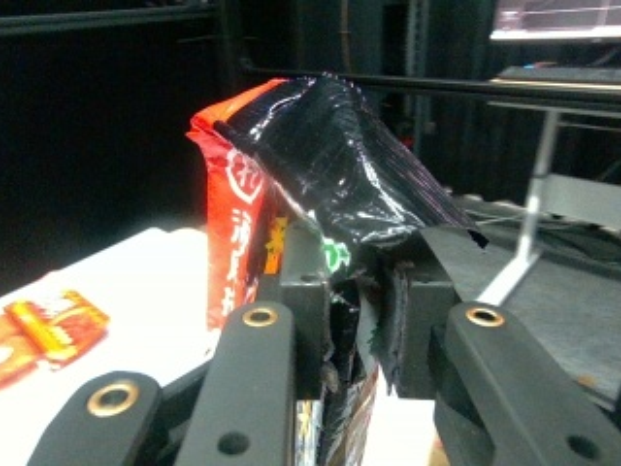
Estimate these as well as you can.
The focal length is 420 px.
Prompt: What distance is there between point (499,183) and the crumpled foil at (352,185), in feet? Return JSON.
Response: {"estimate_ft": 7.5}

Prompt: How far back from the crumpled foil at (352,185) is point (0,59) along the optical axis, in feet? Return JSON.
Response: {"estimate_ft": 3.1}

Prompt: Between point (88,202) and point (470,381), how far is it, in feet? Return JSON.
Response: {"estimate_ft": 4.8}

